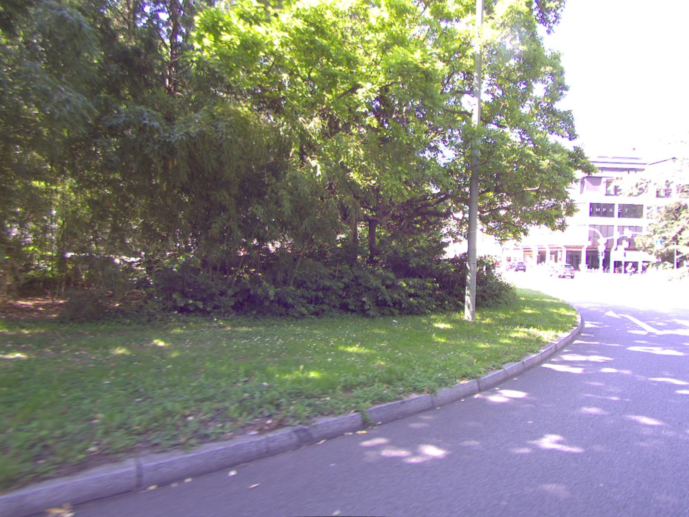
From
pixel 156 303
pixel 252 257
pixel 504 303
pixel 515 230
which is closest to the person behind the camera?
pixel 156 303

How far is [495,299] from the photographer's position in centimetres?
1271

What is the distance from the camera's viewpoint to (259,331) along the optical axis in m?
7.01

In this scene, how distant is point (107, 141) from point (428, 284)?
7495mm

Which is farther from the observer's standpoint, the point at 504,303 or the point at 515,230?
the point at 515,230

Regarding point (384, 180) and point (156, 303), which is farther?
point (384, 180)

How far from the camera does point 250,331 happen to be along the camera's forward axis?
6.97 m

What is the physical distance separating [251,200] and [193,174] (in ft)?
4.16

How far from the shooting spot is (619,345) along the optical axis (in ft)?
25.8

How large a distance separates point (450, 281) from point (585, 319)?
375 centimetres

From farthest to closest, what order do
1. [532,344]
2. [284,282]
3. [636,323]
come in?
[636,323] → [284,282] → [532,344]

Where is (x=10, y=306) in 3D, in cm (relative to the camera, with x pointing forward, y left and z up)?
(729, 577, -80)

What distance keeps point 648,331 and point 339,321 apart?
7.11 m

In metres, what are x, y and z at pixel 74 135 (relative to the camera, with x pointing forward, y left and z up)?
(7.77, 4.94, 2.18)

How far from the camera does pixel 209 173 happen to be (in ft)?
29.3

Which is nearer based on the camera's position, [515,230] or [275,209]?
[275,209]

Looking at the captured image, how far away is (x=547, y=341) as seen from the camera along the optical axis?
7614mm

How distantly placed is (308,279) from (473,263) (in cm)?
479

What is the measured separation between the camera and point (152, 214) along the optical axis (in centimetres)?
868

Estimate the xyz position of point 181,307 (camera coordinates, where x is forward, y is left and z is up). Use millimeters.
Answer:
(8147, 3154, -906)

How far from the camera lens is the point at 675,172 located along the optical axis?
33954 millimetres

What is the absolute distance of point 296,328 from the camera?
7395 mm

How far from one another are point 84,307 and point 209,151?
332 cm
